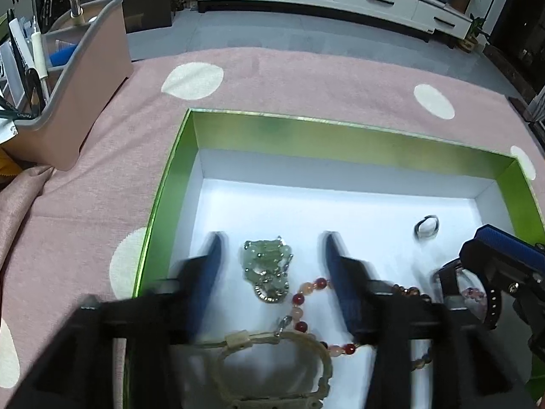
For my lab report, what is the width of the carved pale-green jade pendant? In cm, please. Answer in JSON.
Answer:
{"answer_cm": 2.9}
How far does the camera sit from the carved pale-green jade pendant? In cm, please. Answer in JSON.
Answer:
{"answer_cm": 15.8}
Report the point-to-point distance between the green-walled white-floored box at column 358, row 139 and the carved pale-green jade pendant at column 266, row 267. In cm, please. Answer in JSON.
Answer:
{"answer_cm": 9.9}
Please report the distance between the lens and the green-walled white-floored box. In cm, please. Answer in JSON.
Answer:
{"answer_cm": 15.7}
